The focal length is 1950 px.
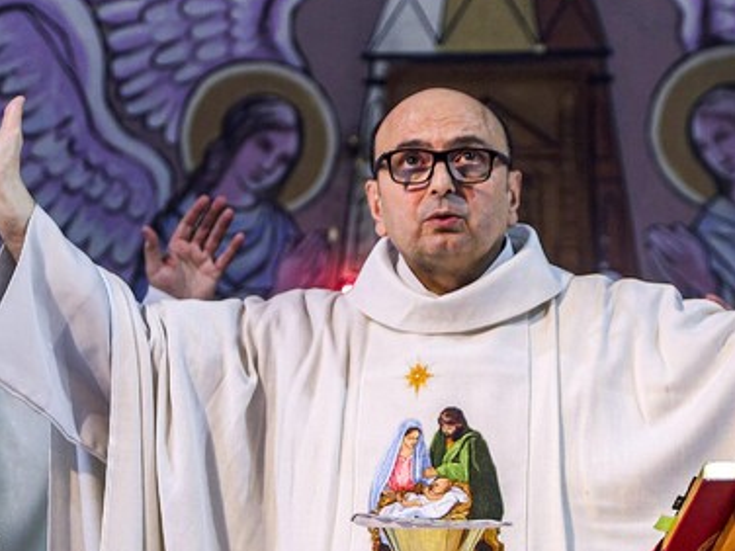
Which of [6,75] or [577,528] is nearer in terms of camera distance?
[577,528]

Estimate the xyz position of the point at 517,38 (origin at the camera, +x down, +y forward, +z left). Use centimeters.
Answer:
(-79, 645, -50)

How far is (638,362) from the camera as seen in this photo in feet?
15.9

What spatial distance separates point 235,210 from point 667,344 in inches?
80.8

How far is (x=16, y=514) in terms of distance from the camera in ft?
19.5

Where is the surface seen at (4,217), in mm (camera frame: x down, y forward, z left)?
(-133, 4513, 834)

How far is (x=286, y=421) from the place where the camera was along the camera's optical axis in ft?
15.9

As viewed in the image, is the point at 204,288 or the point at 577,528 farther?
the point at 204,288

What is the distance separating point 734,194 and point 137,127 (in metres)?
2.00

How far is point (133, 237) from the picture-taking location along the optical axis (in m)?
6.48

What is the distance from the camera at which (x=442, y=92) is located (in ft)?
16.3

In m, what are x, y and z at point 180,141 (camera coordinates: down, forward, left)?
(-0.45, 6.53, 0.62)

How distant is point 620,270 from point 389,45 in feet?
3.52

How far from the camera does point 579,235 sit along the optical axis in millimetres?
6345

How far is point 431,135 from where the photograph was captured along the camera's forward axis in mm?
4850

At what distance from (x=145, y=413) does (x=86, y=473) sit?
25 cm

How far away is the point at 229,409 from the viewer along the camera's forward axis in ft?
15.8

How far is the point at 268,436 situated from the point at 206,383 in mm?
204

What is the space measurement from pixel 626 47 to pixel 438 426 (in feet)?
6.93

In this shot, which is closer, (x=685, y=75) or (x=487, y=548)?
(x=487, y=548)

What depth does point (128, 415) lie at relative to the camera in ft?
15.4
